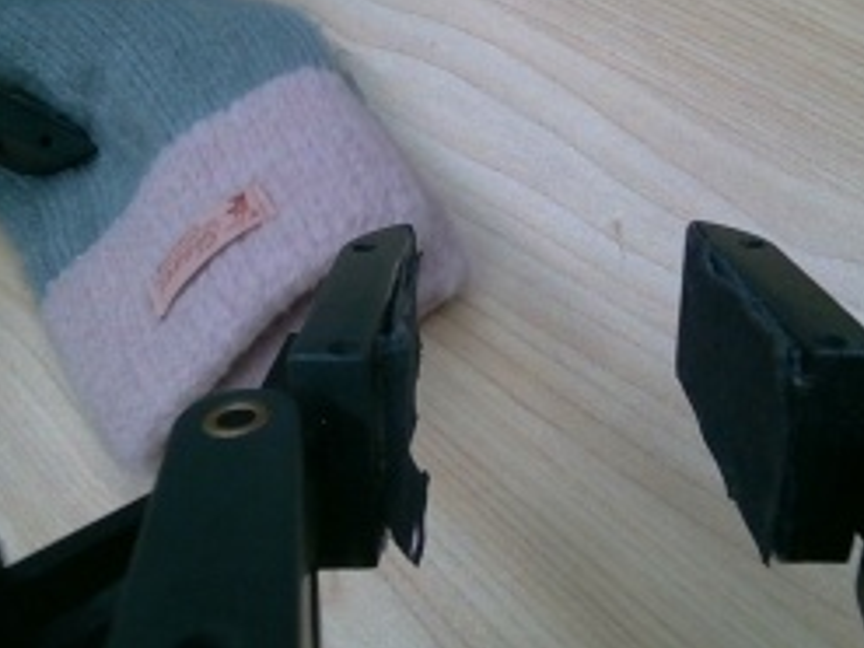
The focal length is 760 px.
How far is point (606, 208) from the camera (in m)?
0.188
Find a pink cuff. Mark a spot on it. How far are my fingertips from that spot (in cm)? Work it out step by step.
Where the fingertips would meet: pixel (545, 275), depth ≈ 11.2 cm
Pink cuff: pixel (218, 278), depth ≈ 16.5 cm
Ahead = object depth − fingertip depth = 16.5 − 11.2 = 5.3 cm
Right of the fingertips ≈ -6.7 cm
Down from the fingertips ≈ 0.4 cm
Total distance = √(ahead² + right² + down²) = √(5.3² + (-6.7)² + 0.4²) = 8.6 cm
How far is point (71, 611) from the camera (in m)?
0.061
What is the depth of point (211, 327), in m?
0.162
